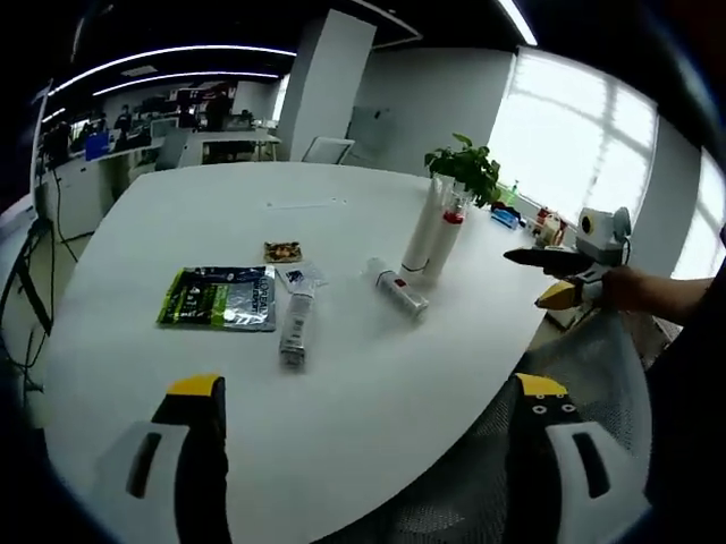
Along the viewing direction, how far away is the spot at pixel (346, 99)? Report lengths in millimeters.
~2473 millimeters.
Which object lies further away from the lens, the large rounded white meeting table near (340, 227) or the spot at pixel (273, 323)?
The large rounded white meeting table near (340, 227).
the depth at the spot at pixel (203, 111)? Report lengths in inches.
~120.0 inches.
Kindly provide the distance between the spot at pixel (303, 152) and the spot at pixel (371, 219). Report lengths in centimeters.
~254.2 centimeters.
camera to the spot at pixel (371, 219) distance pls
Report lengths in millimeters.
~619 millimeters.
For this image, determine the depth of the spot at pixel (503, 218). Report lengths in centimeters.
~112.0 centimeters.
